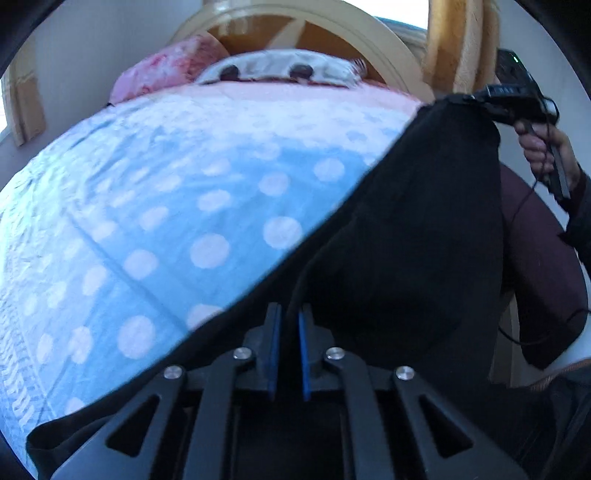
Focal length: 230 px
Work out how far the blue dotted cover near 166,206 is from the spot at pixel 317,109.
12.0 inches
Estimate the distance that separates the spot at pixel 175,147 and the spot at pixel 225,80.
22.8 inches
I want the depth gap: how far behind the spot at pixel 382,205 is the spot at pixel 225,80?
18.7 inches
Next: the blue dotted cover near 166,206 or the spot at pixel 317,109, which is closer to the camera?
the blue dotted cover near 166,206
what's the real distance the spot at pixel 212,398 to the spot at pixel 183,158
11.1 inches
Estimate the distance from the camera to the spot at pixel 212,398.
2.1 inches
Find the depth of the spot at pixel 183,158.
9.9 inches
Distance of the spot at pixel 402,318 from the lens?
4.5 inches
